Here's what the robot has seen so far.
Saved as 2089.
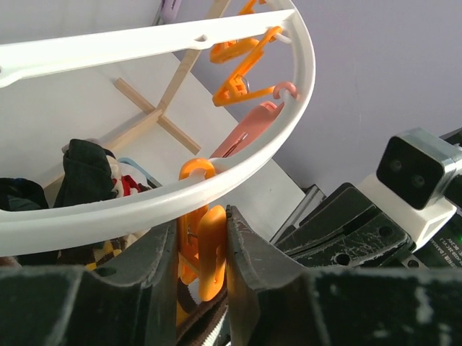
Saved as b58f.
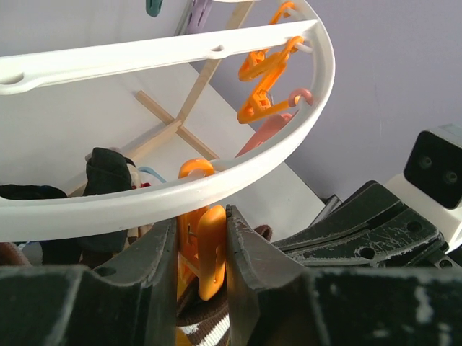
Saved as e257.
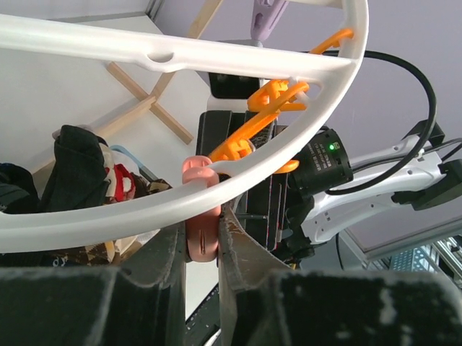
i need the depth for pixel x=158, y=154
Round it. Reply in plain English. That's 28 inches.
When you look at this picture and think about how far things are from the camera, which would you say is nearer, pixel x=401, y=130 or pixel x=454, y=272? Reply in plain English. Pixel x=401, y=130 is in front.
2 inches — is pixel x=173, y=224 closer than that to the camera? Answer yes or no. no
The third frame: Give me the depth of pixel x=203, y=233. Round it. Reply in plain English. About 5 inches from the camera.
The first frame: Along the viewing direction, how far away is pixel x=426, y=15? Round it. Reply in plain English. Depth: 26 inches.
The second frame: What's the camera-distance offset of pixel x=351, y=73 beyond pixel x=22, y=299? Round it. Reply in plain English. 30 inches, approximately.
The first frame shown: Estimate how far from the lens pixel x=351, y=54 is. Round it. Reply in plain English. Roughly 30 inches from the viewpoint.
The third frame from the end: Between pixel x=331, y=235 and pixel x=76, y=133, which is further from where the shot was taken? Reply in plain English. pixel x=76, y=133
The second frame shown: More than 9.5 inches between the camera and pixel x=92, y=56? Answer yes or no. no
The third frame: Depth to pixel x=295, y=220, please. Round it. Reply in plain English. The camera is 14 inches from pixel x=295, y=220.
